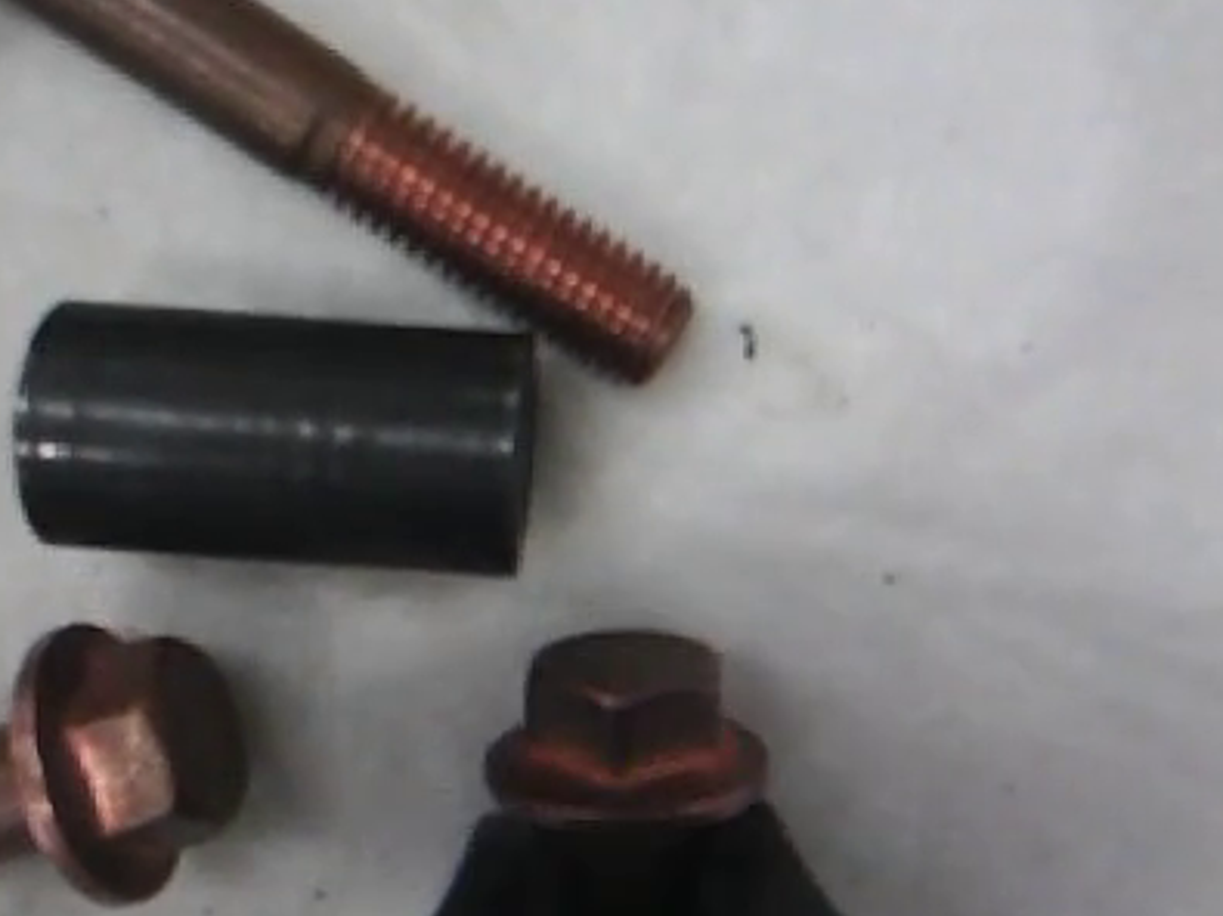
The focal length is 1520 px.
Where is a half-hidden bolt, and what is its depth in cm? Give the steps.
Position in the image: (630, 722)
Endpoints: (518, 725), (741, 725)
Span in the image = 741 - 518 = 223 px
Actual span ≈ 1.6 cm
Depth = focal length * actual span / span in the image = 1520 * 1.6 / 223 = 10.9 cm
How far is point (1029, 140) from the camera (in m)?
0.109
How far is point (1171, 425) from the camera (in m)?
0.111
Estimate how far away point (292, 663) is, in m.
0.114
